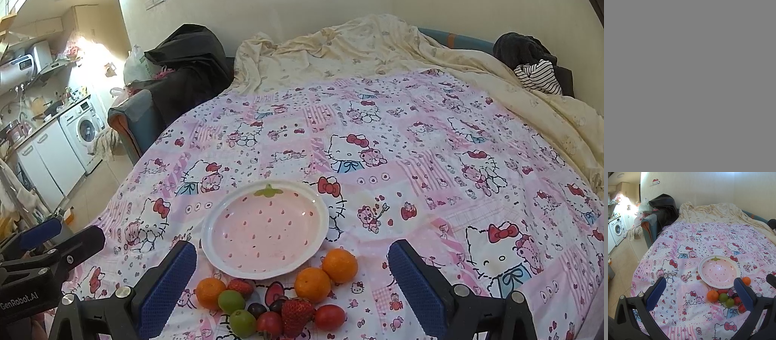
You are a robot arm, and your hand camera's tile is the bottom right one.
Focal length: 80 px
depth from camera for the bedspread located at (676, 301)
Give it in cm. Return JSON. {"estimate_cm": 24.1}
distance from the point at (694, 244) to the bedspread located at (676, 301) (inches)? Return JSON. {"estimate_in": 14.5}
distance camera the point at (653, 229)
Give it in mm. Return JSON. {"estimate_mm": 497}
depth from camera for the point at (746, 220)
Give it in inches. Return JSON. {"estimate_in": 37.2}
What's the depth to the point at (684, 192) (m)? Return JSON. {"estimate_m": 1.151}
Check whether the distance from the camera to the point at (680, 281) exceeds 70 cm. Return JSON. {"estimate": false}
